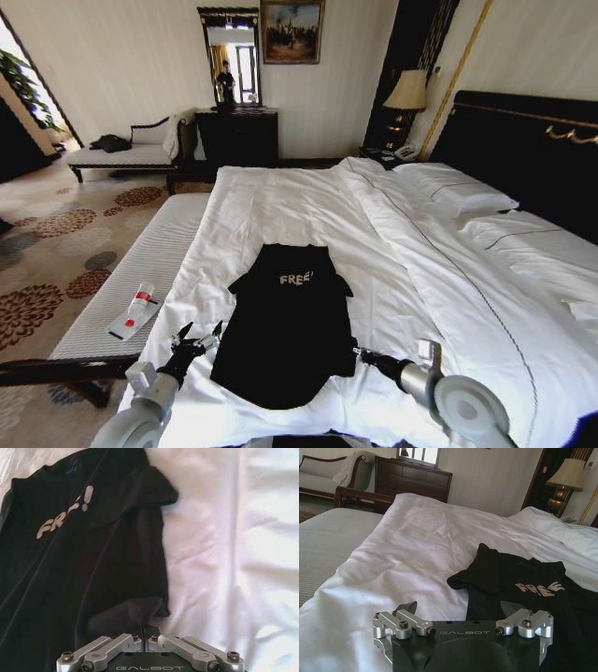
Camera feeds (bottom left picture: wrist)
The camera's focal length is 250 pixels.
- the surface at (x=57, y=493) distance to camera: 55.3 cm
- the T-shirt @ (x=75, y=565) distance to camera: 39.4 cm
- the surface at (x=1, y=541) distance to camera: 49.6 cm
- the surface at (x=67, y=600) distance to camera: 35.8 cm
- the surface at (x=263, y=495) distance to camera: 31.7 cm
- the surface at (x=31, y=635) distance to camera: 34.2 cm
